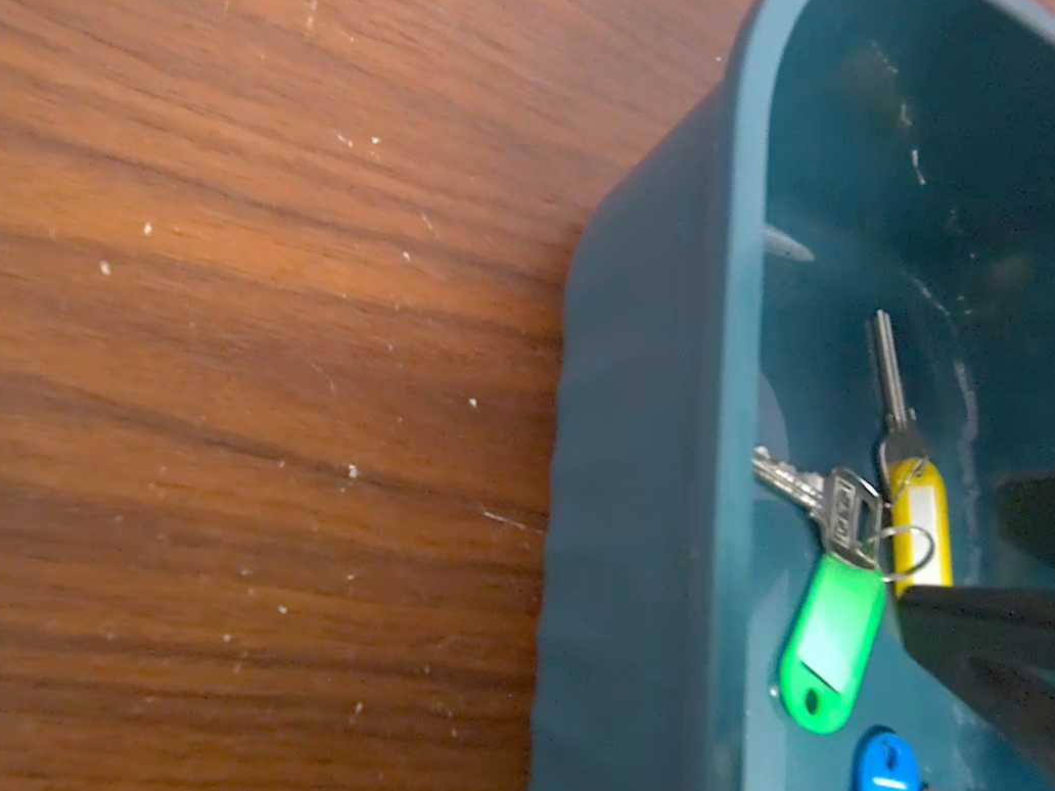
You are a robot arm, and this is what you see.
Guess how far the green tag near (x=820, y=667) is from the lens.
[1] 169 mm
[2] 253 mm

1

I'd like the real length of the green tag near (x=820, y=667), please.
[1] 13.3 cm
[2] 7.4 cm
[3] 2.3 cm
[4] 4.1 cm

4

